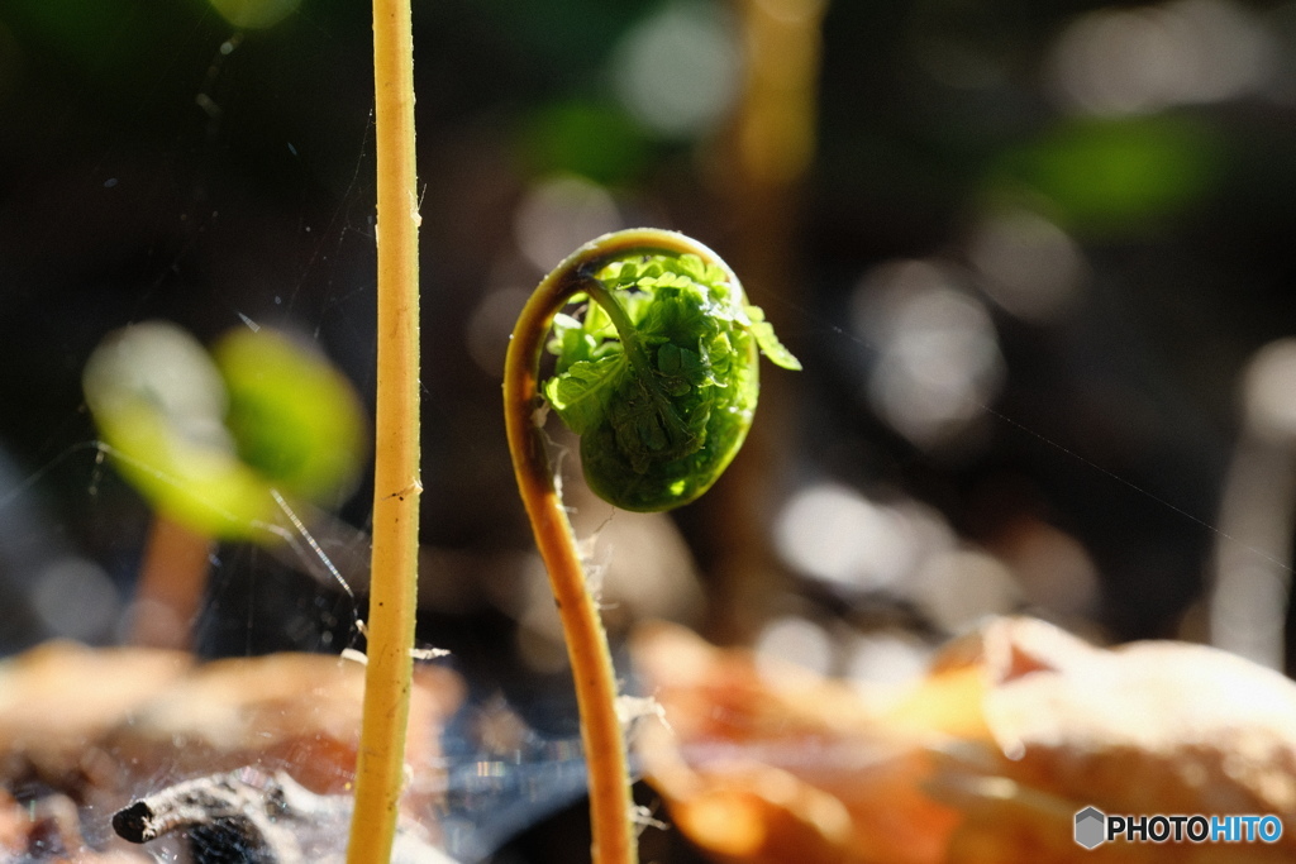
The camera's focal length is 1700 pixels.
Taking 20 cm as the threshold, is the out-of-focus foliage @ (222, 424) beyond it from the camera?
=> No.
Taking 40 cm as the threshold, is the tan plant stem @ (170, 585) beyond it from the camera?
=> No.
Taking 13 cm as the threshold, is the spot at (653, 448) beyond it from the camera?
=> No.
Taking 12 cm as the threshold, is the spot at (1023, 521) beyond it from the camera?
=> Yes.
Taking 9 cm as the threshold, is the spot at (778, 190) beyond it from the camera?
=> Yes.
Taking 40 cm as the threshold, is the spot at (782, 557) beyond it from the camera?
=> No.
